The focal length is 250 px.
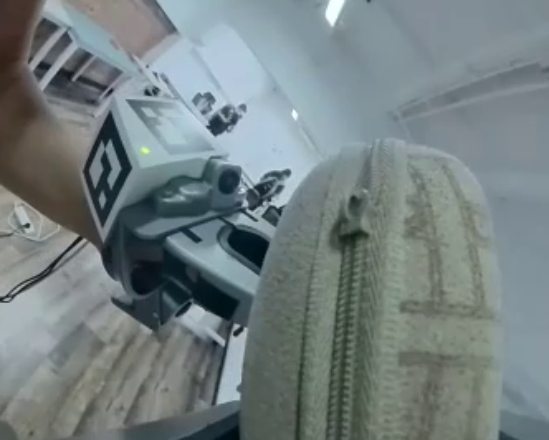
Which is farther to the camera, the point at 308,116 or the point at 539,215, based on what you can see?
the point at 308,116

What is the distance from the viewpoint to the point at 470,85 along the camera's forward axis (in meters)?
2.098

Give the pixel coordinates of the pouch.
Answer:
[374,377]

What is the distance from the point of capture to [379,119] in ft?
13.466

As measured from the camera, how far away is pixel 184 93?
5718mm

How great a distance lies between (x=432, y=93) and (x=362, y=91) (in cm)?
150.6

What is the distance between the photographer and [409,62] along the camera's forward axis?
282.7 cm

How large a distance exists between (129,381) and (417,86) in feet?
14.272

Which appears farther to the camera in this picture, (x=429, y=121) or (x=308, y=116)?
(x=308, y=116)

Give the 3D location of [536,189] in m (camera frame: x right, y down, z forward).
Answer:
(2.945, -0.569, 1.949)

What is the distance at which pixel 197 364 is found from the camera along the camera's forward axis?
75.08 inches

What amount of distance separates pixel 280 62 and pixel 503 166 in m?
3.710

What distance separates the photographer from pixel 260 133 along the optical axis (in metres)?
8.930

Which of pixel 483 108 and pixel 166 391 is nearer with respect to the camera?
pixel 166 391

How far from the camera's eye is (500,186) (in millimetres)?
2591

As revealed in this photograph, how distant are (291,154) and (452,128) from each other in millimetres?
6366

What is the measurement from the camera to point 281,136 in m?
8.897

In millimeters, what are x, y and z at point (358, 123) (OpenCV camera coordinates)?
(1348, -1719, 4169)
